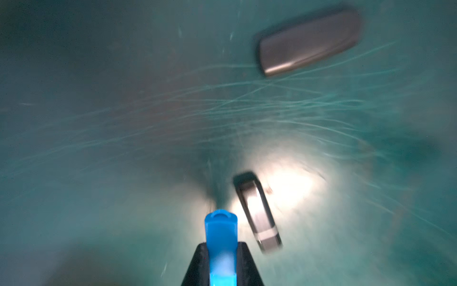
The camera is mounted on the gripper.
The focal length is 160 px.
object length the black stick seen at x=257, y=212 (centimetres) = 6.3
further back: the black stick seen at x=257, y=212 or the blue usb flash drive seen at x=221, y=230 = black stick
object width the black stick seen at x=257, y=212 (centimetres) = 1.8
